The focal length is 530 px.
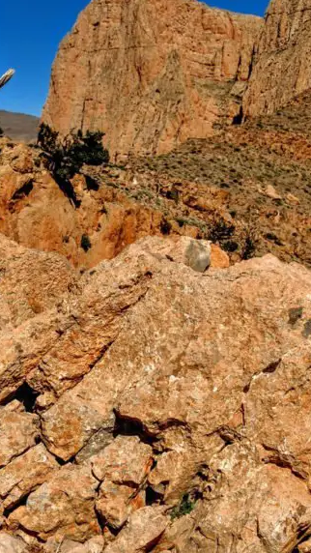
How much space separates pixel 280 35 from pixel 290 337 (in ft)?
218

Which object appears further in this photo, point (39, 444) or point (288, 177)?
point (288, 177)

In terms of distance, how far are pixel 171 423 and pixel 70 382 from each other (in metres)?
1.44

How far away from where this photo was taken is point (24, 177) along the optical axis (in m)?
9.99

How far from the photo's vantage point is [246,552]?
5.60 meters

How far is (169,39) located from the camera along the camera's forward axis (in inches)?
2467

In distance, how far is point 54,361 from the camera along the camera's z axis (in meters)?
6.73

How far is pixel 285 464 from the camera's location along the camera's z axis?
20.2ft

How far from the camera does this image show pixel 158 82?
5930 cm

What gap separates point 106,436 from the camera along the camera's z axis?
21.1 feet

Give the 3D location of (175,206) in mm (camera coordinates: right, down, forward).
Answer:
(765, -2815, 21574)

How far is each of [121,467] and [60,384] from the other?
1.32 metres

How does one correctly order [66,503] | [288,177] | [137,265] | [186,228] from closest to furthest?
1. [66,503]
2. [137,265]
3. [186,228]
4. [288,177]

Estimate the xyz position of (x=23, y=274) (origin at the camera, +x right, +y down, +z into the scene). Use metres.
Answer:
(-1.96, -0.03, 7.70)

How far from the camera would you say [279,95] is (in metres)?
60.0

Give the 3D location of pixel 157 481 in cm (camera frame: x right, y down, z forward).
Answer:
(2, 240, 613)

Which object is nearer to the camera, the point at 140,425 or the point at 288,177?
the point at 140,425

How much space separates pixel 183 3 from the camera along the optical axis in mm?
63773

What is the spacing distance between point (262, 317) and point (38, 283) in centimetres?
330

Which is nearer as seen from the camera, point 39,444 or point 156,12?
point 39,444

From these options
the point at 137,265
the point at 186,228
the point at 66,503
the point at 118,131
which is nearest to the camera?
the point at 66,503

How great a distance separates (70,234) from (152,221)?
12.1 feet

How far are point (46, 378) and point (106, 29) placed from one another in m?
66.3
